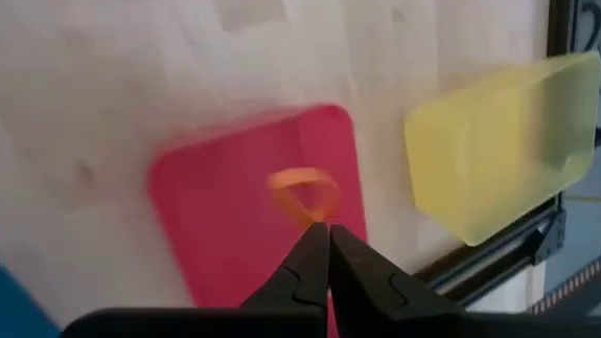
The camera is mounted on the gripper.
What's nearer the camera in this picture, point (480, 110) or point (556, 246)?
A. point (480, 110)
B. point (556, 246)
A
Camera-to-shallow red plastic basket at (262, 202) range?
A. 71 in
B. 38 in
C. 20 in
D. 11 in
D
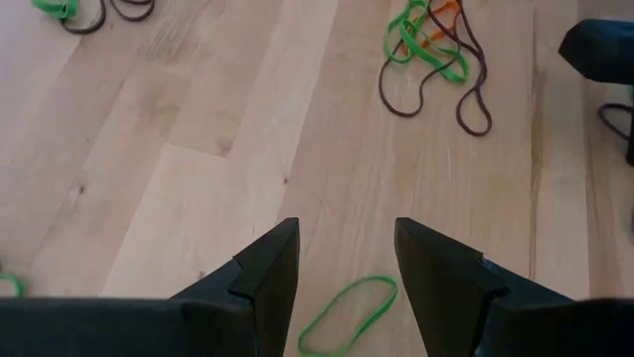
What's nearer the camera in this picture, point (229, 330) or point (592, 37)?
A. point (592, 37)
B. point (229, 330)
B
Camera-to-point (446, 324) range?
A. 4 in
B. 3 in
B
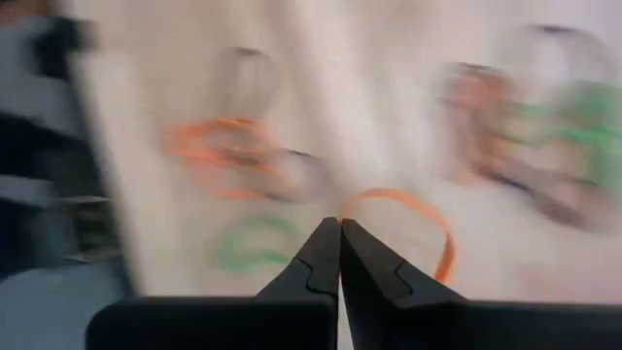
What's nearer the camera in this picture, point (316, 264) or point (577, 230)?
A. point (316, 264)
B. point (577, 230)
A
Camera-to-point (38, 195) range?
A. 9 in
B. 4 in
A
